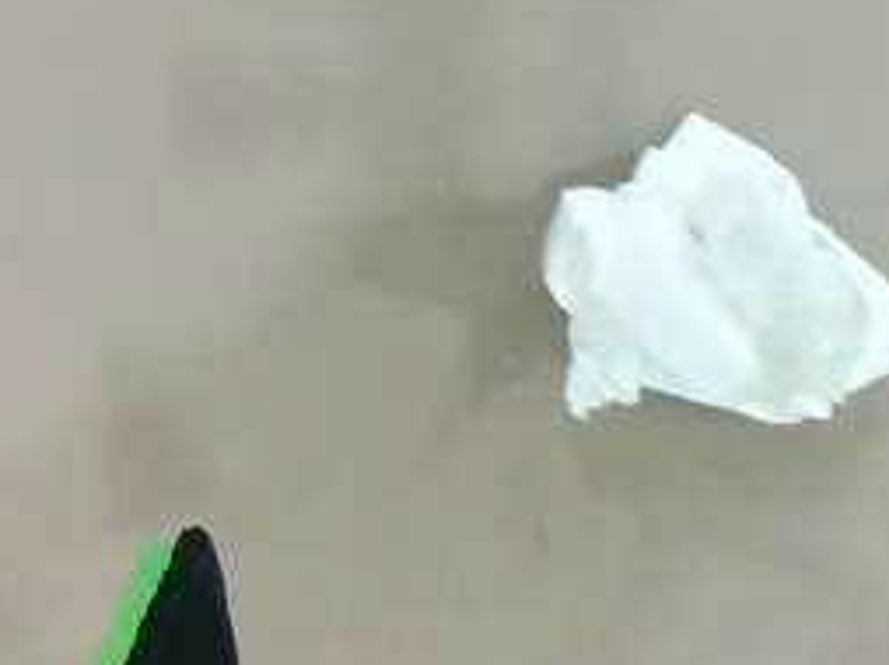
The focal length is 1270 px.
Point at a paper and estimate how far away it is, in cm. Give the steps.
Location: (701, 285)
Edge pixels: (569, 382), (819, 227)
Apparent size = sqrt((819 - 569)^2 + (382 - 227)^2) = 294 px
Real size ≈ 5.6 cm
Depth = focal length * real size / apparent size = 1270 * 5.6 / 294 = 24.2 cm
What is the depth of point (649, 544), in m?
0.258
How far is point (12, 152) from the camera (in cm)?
23.6
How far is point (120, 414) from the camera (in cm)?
24.3
